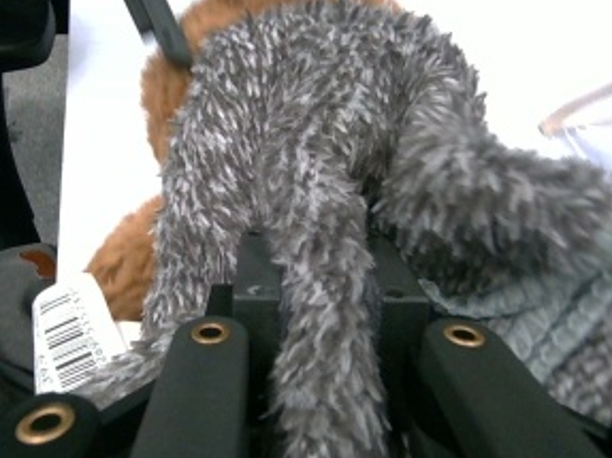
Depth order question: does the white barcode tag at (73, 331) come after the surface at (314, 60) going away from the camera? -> Yes.
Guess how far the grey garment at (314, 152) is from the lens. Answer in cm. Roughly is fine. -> 9
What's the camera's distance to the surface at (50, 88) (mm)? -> 1310
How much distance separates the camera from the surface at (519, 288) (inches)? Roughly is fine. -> 4
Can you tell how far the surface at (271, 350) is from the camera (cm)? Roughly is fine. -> 8
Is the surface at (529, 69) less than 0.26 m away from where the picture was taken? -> No.
